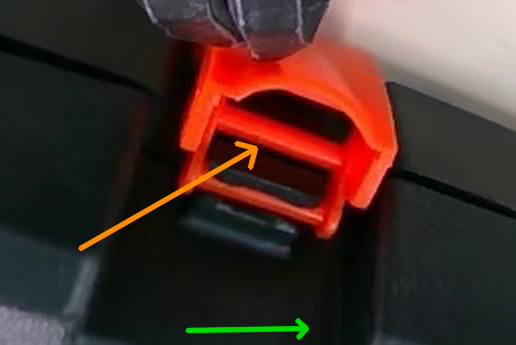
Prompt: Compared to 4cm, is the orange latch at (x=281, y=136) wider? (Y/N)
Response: N.

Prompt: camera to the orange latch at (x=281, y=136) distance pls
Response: 10.0cm.

